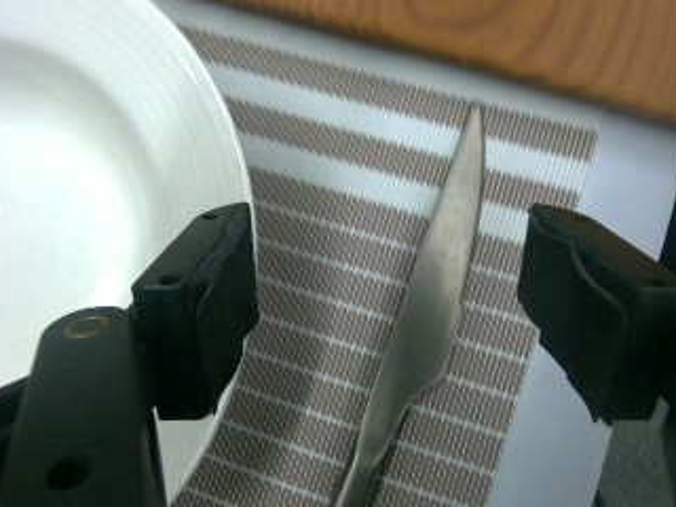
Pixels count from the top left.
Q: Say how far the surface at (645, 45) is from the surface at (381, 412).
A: 156 millimeters
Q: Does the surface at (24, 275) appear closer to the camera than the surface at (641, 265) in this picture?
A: no
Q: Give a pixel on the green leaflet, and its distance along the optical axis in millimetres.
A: not visible
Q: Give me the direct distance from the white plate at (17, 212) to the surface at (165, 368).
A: 137 millimeters
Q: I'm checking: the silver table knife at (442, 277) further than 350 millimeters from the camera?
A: no
